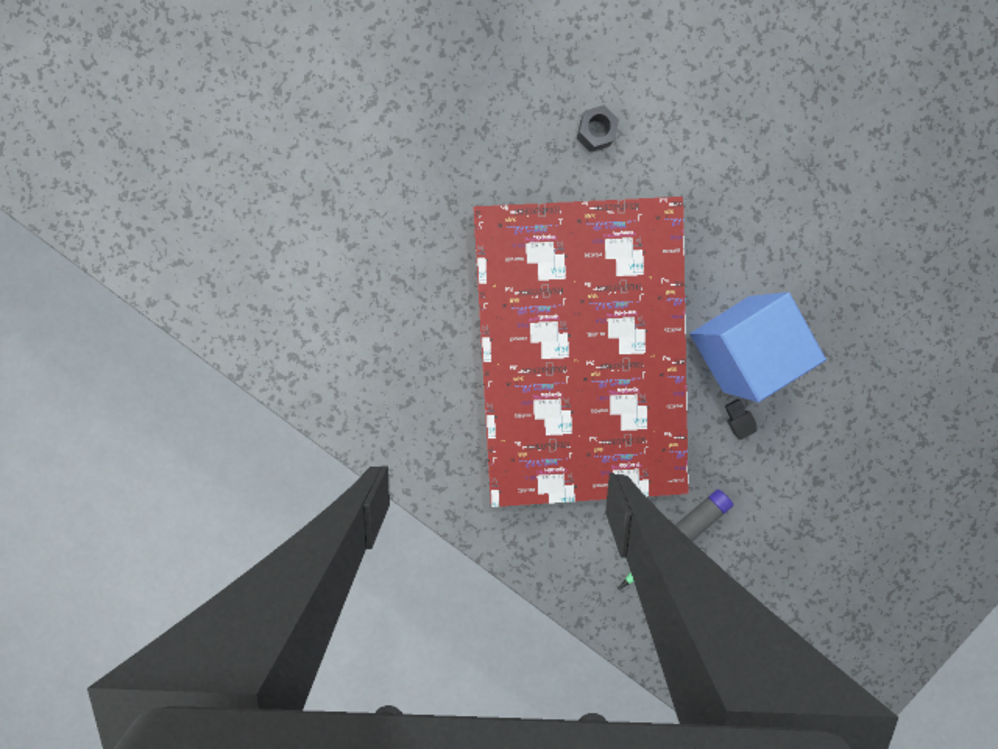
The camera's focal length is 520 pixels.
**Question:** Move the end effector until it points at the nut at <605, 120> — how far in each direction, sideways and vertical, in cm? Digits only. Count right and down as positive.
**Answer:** 7.5, -16.1

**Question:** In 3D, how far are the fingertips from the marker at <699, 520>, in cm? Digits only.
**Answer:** 27.4

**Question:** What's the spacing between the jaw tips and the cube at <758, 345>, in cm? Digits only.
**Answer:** 24.7

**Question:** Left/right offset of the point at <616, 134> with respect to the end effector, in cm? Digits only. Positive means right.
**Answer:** 8.4

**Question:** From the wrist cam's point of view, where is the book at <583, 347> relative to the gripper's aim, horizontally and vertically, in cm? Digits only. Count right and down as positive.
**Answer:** 5.9, -0.4

